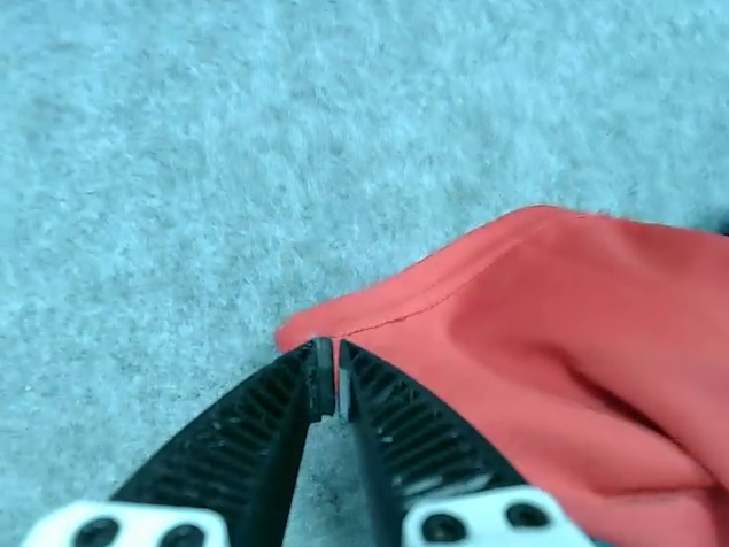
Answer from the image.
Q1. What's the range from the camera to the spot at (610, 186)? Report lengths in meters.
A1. The camera is 0.216 m from the spot at (610, 186).

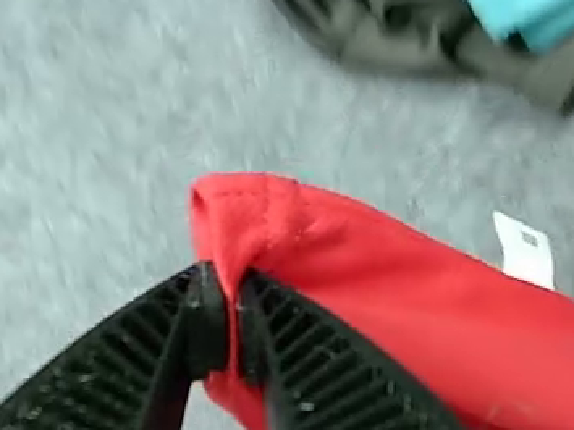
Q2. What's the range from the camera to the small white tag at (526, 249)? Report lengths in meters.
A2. The camera is 0.273 m from the small white tag at (526, 249).

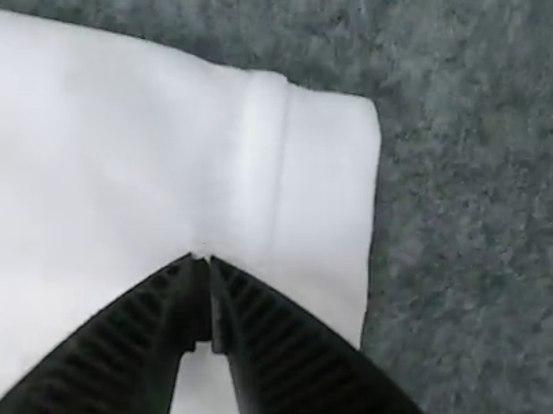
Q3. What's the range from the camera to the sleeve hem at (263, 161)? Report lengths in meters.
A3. The camera is 0.128 m from the sleeve hem at (263, 161).

